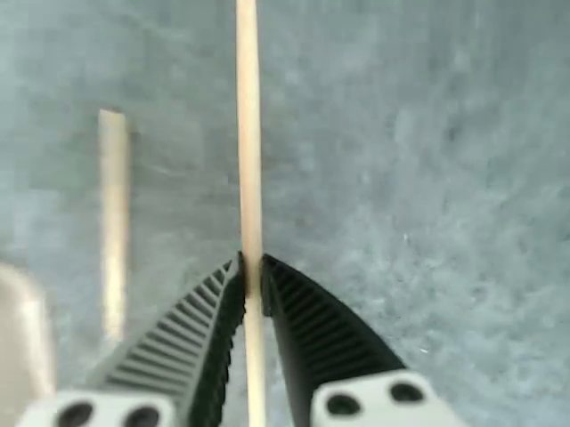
[request] need distance the spot at pixel column 110, row 232 to the spot at pixel column 400, row 288
In m, please.
[reply] Just about 0.114 m.
[request] Distance of the spot at pixel column 549, row 61 from camera < 0.2 m? True or false?
[reply] true
[request] Can you measure the spot at pixel column 370, row 314 to the spot at pixel column 366, row 216 in m?
[reply] ~0.042 m
[request] Report the point-to-point distance between the spot at pixel column 548, row 14 and the spot at pixel column 549, row 61. In m, please.
[reply] It's about 0.015 m.
[request] Camera distance of the spot at pixel column 366, row 216 in m?
[reply] Maybe 0.151 m.
[request] Tell me the distance between the camera and the spot at pixel column 370, row 314. In m, please.
[reply] Estimated at 0.163 m.
